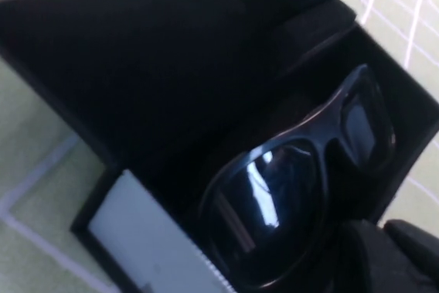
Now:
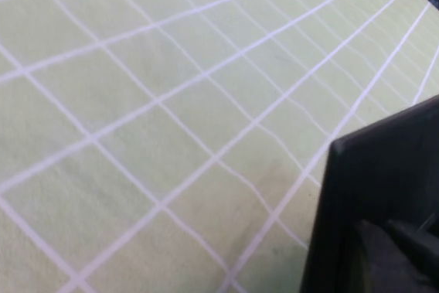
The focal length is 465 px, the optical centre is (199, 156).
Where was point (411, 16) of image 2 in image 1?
out of view
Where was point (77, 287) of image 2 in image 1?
out of view
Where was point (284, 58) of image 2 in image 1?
out of view
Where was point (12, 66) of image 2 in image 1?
out of view
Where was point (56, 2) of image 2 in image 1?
out of view
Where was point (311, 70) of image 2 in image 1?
out of view
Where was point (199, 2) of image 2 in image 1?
out of view
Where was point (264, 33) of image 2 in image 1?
out of view
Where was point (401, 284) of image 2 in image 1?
on the gripper
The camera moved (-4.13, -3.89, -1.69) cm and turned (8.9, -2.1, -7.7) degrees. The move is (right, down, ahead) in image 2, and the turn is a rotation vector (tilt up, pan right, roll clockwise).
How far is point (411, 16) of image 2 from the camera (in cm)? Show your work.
In image 1: out of view, so can't triangulate
Estimated depth ~ 56.0 cm
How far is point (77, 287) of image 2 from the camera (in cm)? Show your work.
In image 1: out of view, so can't triangulate
Estimated depth ~ 14.5 cm
